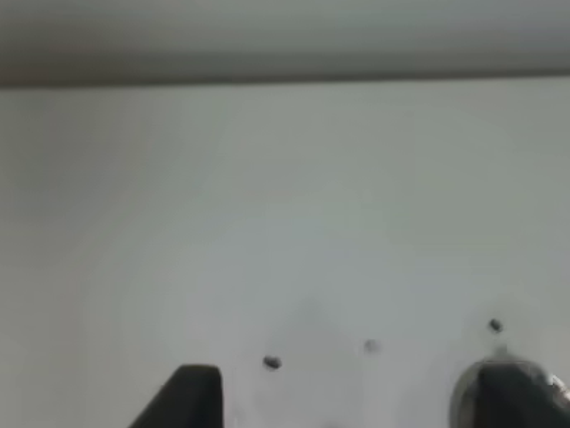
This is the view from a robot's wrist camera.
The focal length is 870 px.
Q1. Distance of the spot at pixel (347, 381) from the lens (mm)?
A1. about 538 millimetres

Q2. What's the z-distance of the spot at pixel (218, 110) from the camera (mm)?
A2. about 584 millimetres

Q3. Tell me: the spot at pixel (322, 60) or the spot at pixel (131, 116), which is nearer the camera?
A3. the spot at pixel (131, 116)

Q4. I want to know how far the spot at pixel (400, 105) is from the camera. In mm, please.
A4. about 628 millimetres

